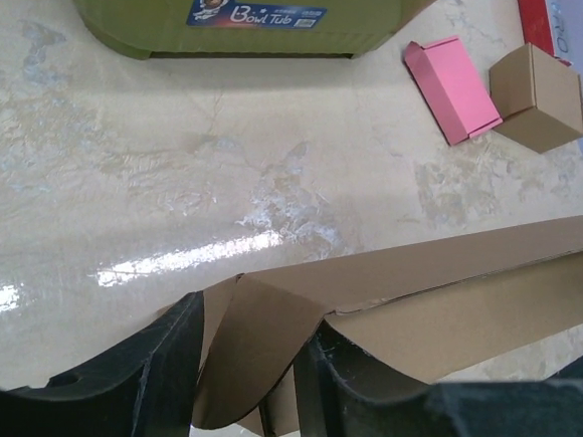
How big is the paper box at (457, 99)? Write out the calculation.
Actual span ≈ 12.7 cm
Edges: (429, 44), (476, 135)
Apparent span = √((476 − 429)² + (135 − 44)²) = 102 px
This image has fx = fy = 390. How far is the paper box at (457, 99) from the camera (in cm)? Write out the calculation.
Depth = focal length × actual span / apparent span = 390 × 12.7 / 102 = 48.6 cm
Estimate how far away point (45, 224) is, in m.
0.29
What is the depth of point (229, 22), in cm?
31.1
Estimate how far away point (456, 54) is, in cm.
50.4
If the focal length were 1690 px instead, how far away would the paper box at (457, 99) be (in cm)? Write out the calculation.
Depth = focal length × actual span / apparent span = 1690 × 12.7 / 102 = 210.4 cm
